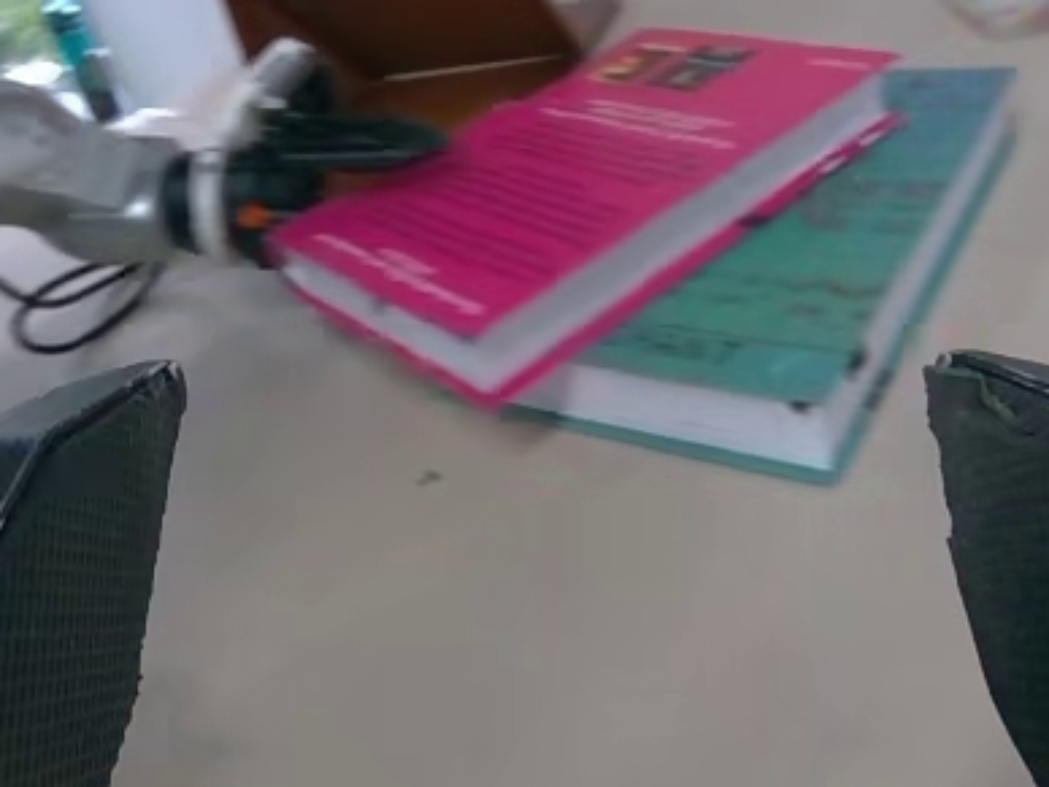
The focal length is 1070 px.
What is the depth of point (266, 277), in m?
0.553
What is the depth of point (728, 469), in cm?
34.8
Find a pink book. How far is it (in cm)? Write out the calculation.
Position in the image: (588, 193)
Edge pixels: (361, 331), (871, 52)
Apparent size = sqrt((871 - 361)**2 + (331 - 52)**2) = 581 px
Physical size ~ 24.2 cm
Depth = focal length * physical size / apparent size = 1070 * 24.2 / 581 = 44.6 cm
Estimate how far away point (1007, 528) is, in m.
0.087
